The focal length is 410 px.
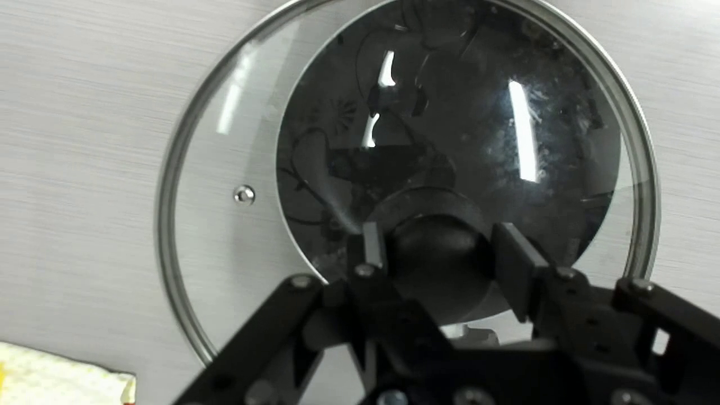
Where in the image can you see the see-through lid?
(224, 235)

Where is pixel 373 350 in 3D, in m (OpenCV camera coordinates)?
(0.003, 0.036, 0.101)

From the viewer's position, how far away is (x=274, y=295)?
113 millimetres

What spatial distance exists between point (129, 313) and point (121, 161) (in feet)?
0.58

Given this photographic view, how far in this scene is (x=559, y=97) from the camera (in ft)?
0.69

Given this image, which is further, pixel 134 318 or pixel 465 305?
pixel 134 318

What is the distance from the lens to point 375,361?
0.337ft

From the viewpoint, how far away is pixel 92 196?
1.399 ft

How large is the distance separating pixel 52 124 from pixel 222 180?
6.72 inches

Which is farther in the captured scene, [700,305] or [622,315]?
[700,305]

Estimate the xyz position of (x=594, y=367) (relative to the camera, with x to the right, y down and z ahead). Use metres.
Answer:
(0.046, 0.032, 0.081)

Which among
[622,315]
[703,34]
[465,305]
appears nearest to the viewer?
[622,315]

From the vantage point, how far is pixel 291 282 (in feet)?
0.38

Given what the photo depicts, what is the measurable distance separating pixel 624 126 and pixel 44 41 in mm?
469

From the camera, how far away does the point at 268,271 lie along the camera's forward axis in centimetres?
45.0

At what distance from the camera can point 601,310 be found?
0.10 m

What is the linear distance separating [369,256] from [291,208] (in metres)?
0.09

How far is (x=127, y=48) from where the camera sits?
1.248 feet
